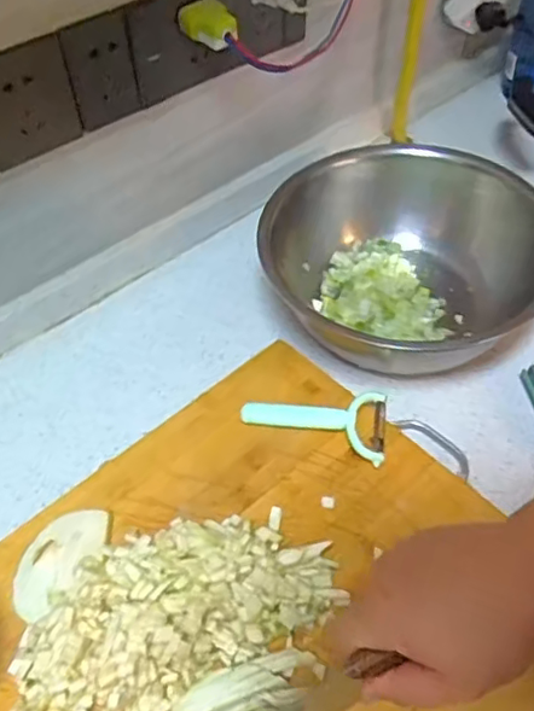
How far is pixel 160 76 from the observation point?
0.614 metres

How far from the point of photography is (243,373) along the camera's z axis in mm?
625

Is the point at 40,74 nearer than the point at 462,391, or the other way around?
the point at 40,74

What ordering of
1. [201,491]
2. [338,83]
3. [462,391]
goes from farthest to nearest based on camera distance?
[338,83]
[462,391]
[201,491]

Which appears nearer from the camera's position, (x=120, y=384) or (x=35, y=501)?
(x=35, y=501)

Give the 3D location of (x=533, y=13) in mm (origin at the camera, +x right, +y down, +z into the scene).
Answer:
(350, -450, 887)

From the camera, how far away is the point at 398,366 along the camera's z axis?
0.617 m

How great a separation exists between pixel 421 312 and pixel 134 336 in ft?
0.949

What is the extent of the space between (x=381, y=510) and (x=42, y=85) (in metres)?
0.439

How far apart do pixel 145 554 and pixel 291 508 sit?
0.401ft

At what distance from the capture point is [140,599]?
0.457 metres

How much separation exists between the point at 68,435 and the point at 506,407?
0.397 meters

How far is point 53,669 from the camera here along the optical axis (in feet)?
1.454

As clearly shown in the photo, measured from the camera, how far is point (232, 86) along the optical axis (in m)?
0.673

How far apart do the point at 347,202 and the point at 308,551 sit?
0.375 meters

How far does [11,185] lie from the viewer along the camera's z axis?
59.2 centimetres

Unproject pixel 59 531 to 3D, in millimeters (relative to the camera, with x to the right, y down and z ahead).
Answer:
(-160, 136, 522)

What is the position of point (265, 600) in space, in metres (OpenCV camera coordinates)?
(-0.001, 0.168, 0.467)

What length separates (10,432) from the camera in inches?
24.37

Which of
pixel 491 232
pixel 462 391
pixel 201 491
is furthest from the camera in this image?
pixel 491 232

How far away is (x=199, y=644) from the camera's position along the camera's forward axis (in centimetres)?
44.9

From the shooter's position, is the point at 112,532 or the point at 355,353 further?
the point at 355,353

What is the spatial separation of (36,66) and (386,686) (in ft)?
1.655
